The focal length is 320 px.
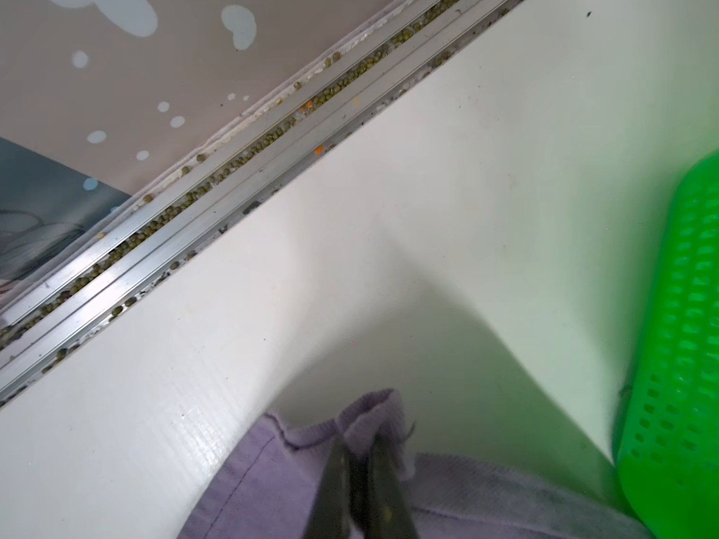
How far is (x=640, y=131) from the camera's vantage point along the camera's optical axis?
0.192 m

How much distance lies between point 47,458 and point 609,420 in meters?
0.303

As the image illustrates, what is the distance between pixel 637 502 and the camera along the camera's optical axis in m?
0.160

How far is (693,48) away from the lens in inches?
7.75

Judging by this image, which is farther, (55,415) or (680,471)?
(55,415)

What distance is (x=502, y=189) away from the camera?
0.185 meters

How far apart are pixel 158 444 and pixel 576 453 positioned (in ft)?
0.746

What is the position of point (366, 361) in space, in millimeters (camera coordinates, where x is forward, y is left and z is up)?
(176, -4, -47)

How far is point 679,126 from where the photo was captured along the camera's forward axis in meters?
0.194

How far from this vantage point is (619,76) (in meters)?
0.193

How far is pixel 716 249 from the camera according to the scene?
0.150m

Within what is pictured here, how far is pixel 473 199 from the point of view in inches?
7.24

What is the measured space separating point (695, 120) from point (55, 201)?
37.7 centimetres

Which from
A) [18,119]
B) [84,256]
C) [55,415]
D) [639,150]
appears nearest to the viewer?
[18,119]

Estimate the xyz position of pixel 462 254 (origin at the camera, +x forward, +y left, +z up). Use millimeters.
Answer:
(182, -58, 8)

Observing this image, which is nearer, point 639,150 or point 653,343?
point 653,343

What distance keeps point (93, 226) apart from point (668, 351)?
13.56 inches

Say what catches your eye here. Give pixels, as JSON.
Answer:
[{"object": "trousers", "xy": [256, 482]}]
